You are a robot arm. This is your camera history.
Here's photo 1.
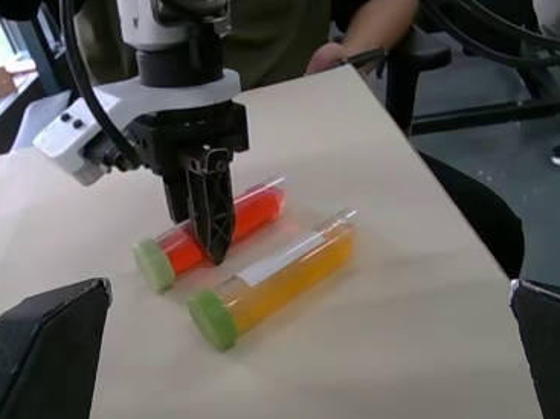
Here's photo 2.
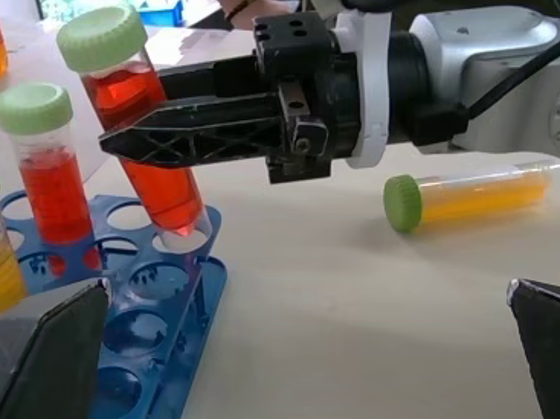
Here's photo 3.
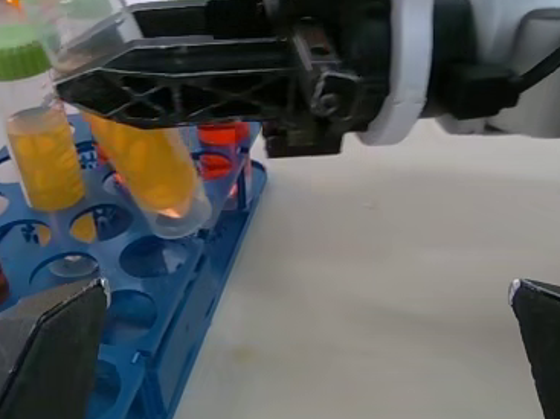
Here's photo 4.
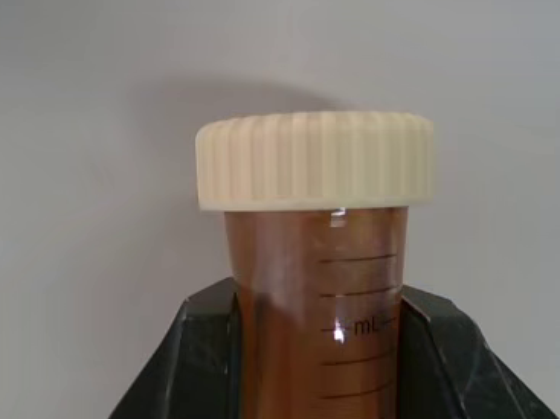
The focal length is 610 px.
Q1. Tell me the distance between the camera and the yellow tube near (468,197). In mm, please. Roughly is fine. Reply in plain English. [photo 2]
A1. Roughly 396mm from the viewpoint.

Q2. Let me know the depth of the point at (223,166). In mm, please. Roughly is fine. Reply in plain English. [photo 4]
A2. Roughly 88mm from the viewpoint.

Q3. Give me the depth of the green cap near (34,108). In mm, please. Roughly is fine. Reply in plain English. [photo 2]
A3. 234mm from the camera.

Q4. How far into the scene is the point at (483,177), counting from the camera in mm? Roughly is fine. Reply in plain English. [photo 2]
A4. The point at (483,177) sits about 403mm away.

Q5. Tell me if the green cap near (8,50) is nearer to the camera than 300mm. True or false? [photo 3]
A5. True

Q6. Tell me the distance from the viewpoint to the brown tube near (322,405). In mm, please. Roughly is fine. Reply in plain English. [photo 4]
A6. That's 82mm.

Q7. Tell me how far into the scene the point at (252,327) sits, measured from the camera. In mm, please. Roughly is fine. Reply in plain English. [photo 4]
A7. Its depth is about 86mm.

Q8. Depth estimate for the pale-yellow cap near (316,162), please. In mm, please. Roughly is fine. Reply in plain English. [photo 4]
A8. 80mm from the camera.

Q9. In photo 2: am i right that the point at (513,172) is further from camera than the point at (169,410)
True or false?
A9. True

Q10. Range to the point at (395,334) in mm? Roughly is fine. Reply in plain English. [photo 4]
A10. Around 87mm.

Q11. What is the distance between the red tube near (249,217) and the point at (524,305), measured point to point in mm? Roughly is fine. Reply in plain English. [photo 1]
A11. It comes to 338mm.

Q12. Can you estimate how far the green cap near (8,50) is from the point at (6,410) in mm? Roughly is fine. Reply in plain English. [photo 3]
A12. Just about 199mm.

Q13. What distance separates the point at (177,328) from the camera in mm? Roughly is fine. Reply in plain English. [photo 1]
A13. I'd estimate 376mm.

